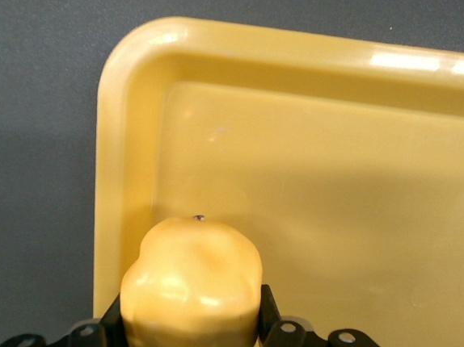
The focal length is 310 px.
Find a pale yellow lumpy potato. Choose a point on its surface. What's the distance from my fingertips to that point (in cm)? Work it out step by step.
Where the fingertips would meet: at (197, 313), depth ~ 16.4 cm
Pale yellow lumpy potato: at (191, 293), depth ~ 12.1 cm
Forward = object depth - fingertip depth = 12.1 - 16.4 = -4.3 cm
Right of the fingertips ~ 0.1 cm
Down from the fingertips ~ -2.4 cm
Straight-line distance = sqrt(forward**2 + right**2 + down**2) = sqrt((-4.3)**2 + 0.1**2 + (-2.4)**2) = 4.9 cm
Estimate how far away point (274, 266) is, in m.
0.191
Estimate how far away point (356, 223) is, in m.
0.184
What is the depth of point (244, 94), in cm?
16.7
